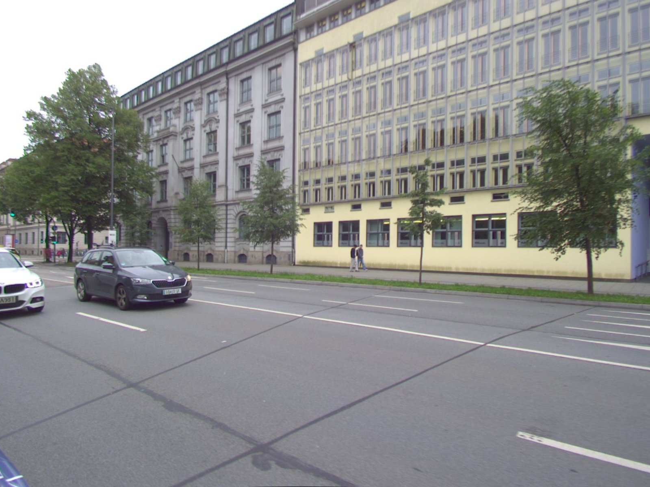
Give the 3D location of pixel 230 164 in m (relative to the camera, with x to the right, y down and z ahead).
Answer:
(-9.28, -7.61, 39.51)

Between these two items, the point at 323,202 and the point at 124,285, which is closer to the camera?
the point at 124,285

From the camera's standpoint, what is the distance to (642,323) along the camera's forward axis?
813 centimetres

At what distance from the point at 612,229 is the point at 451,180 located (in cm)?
1235

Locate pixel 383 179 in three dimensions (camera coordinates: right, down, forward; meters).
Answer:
(4.04, -4.28, 28.32)

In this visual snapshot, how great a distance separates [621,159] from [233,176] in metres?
32.5

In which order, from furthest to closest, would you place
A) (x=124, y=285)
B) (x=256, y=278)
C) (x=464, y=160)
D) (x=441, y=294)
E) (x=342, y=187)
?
1. (x=342, y=187)
2. (x=464, y=160)
3. (x=256, y=278)
4. (x=441, y=294)
5. (x=124, y=285)

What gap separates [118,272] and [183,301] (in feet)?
6.13

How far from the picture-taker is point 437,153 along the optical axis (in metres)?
26.2

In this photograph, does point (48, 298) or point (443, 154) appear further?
point (443, 154)

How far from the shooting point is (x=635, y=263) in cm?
2046

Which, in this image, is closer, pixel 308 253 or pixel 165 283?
pixel 165 283

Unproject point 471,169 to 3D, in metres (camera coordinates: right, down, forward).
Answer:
(8.77, -4.32, 24.92)

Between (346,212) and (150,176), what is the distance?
21485 millimetres

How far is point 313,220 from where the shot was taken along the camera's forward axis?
107ft

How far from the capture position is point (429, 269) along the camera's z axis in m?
26.4

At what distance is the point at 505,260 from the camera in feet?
77.5

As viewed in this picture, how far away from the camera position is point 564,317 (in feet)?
28.5

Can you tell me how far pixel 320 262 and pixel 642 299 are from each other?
2208 centimetres

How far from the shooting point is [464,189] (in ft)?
82.4

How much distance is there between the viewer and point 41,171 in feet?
113

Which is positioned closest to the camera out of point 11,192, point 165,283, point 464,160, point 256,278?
point 165,283

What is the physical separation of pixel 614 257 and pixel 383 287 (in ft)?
40.6
